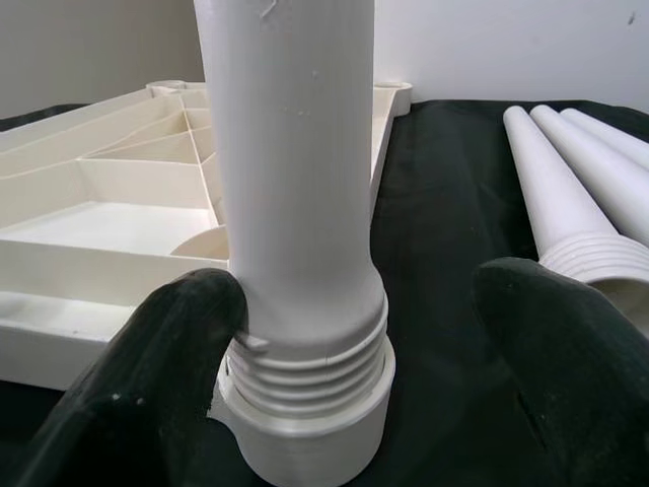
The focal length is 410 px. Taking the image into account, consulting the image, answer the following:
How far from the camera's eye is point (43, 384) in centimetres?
14.7

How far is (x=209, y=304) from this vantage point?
7.7 cm

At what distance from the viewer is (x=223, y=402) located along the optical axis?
0.399 feet

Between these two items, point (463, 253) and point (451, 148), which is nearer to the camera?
point (463, 253)

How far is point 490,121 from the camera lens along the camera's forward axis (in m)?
0.487

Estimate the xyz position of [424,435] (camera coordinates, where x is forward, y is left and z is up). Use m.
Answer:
(0.134, -0.033, -0.065)

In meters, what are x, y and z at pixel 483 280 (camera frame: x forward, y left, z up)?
(0.095, -0.037, -0.010)

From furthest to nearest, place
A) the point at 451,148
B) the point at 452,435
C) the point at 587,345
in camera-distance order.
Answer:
1. the point at 451,148
2. the point at 452,435
3. the point at 587,345

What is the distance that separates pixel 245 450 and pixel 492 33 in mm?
525

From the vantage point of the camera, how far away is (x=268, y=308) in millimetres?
96

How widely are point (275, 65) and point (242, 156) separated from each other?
0.019 m

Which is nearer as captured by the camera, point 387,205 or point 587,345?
point 587,345

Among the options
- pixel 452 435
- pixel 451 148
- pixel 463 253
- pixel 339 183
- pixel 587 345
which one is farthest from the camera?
pixel 451 148

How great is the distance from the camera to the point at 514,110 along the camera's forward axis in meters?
0.459

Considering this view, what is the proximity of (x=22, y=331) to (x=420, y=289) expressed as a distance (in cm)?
16.1

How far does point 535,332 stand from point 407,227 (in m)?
0.187

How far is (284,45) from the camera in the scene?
7.2 cm

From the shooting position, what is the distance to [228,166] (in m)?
0.087

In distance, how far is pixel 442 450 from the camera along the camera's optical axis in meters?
0.129

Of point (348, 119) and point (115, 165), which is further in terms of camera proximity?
point (115, 165)

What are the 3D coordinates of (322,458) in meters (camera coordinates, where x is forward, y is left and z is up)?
(0.108, 0.000, -0.059)

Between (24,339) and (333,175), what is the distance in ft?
0.400
